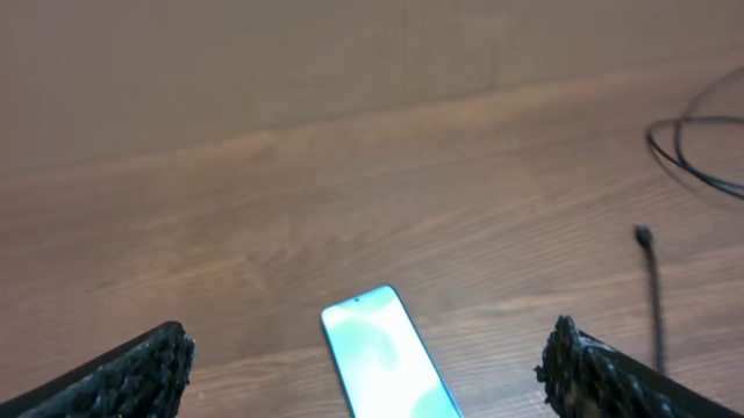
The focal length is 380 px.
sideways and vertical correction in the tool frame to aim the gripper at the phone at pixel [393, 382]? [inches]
right 0.7 and down 7.2

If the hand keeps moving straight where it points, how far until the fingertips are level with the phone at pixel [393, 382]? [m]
0.137

